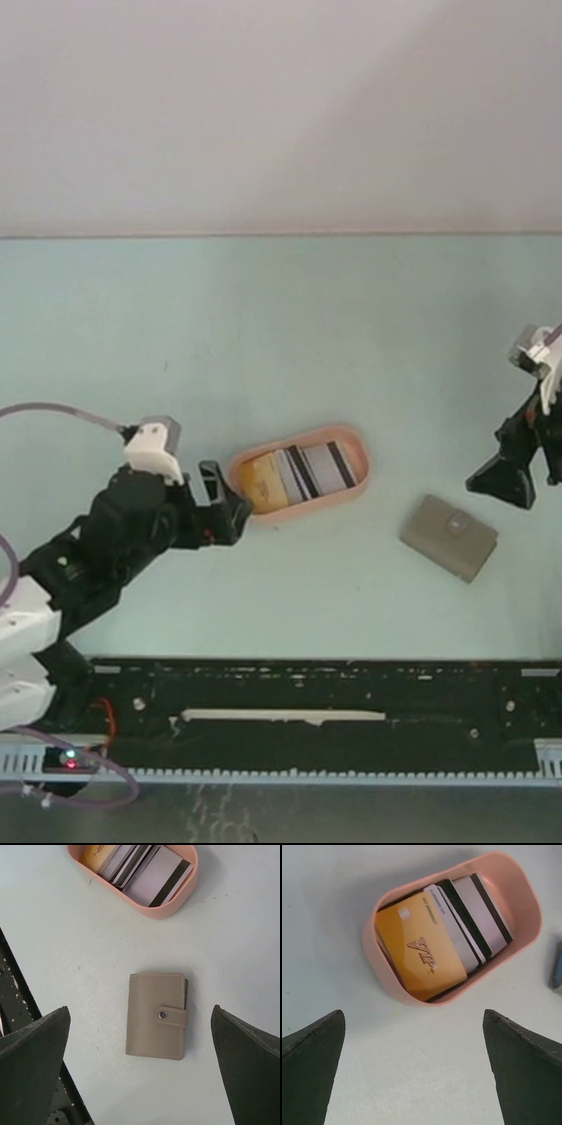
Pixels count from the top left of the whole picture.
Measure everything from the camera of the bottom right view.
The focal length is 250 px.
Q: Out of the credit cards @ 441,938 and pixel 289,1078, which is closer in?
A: pixel 289,1078
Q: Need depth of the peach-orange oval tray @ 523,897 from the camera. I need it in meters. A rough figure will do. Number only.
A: 0.28
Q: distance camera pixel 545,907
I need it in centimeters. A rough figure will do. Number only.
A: 34
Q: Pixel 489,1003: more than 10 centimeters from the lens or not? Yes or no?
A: yes
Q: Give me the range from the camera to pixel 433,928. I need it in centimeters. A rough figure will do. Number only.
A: 22
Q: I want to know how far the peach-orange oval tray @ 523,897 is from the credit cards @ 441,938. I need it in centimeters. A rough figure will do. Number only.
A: 12
